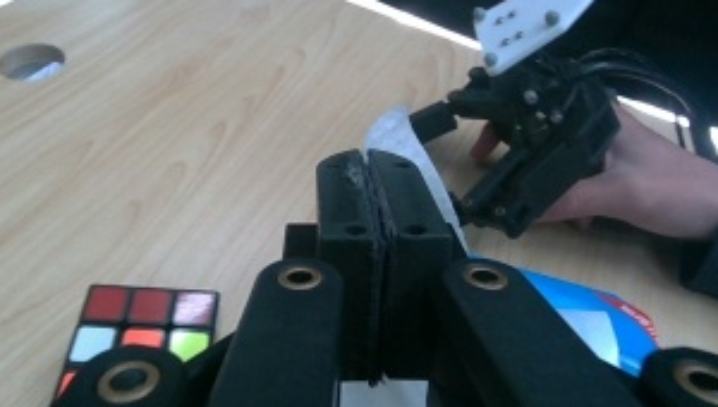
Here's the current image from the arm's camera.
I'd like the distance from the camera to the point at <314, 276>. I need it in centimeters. Estimated at 7.4 centimeters.
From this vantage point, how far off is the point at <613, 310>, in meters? 0.229 meters, roughly.
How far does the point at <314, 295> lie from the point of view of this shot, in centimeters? Somewhere near 6.9 centimeters.
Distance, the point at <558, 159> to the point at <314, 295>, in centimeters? ~24.5 centimeters
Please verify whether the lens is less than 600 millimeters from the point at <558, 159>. Yep
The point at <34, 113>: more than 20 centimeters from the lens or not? Yep
